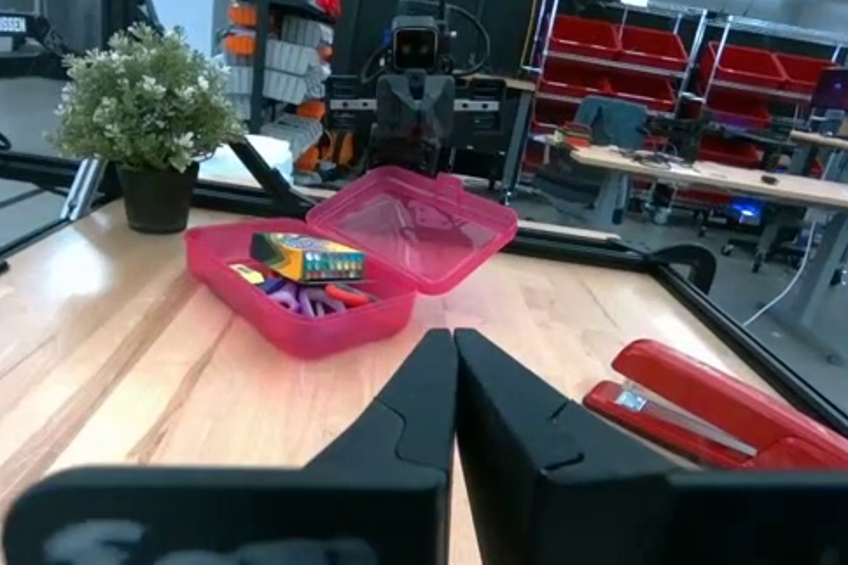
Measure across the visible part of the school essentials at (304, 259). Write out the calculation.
Actual span ≈ 11.3 cm
Endpoints: (251, 253), (364, 267)
Span in the image = √((364 − 251)² + (267 − 253)²) = 114 px
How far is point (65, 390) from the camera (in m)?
0.363
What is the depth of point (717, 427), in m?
0.400
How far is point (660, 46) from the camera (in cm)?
389.8
